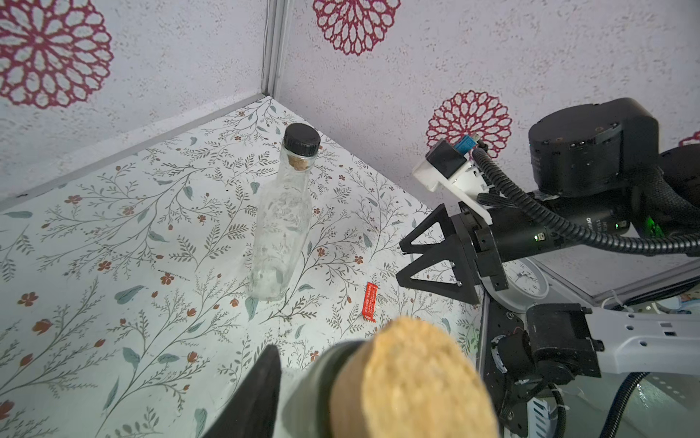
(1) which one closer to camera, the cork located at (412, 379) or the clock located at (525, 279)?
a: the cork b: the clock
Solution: a: the cork
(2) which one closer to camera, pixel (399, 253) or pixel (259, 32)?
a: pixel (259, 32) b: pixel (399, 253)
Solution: b: pixel (399, 253)
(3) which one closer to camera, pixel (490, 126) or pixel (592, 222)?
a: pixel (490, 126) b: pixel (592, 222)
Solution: b: pixel (592, 222)
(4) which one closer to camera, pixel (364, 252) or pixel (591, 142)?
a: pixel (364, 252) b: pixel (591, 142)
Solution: b: pixel (591, 142)
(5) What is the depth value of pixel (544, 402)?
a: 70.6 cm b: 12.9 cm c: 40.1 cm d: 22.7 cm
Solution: c: 40.1 cm
